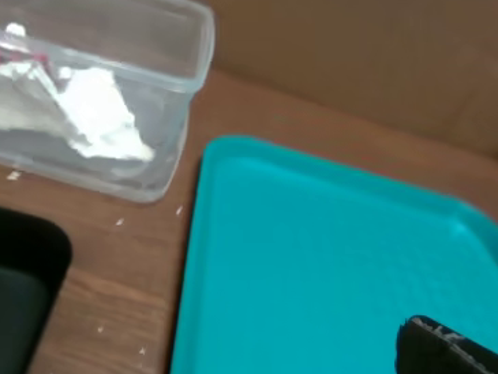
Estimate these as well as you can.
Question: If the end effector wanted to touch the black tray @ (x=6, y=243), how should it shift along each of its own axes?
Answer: left: 105 mm; down: 75 mm; forward: 141 mm

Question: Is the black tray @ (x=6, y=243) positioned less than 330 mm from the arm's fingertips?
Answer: yes

